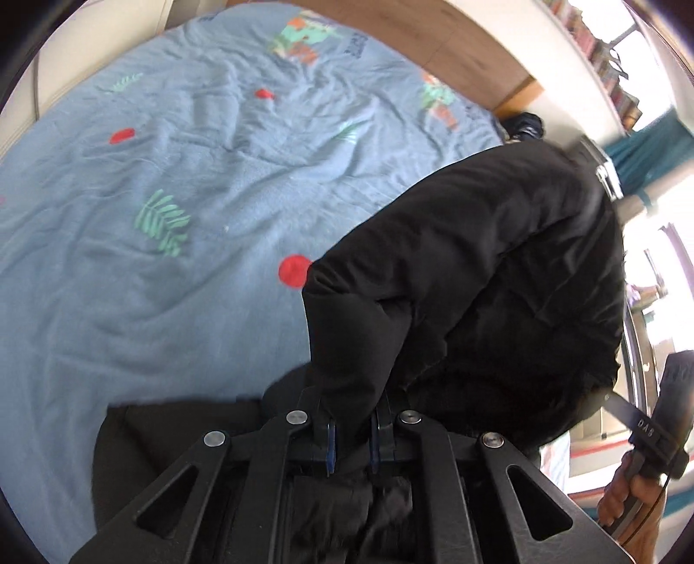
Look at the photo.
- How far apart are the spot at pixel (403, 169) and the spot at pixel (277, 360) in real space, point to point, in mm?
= 449
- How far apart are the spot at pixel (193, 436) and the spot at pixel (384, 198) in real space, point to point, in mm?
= 426
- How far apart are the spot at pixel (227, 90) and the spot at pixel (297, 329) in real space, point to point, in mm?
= 477
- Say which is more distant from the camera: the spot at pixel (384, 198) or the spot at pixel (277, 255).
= spot at pixel (384, 198)
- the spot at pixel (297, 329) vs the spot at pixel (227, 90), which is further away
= spot at pixel (227, 90)
